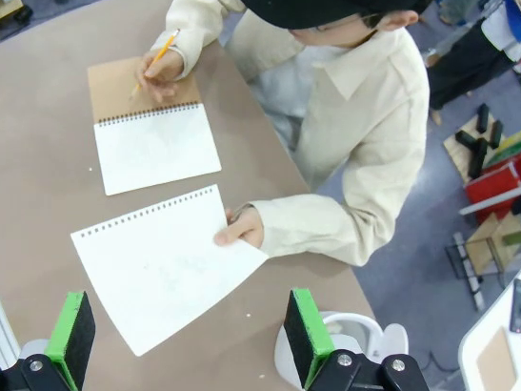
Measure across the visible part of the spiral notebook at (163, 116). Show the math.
Physical span ≈ 21.0 cm
Edges: (94, 132), (204, 107)
Span in the image = √((204 - 94)² + (132 - 107)²) = 113 px
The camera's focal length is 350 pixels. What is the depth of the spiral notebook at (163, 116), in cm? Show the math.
Depth = focal length · physical span / span in the image = 350 · 21.0 / 113 = 65.0 cm
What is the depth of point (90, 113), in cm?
60.4
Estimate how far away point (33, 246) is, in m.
0.54
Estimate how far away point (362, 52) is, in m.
0.43
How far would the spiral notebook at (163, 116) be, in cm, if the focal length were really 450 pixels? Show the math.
Depth = focal length · physical span / span in the image = 450 · 21.0 / 113 = 83.6 cm
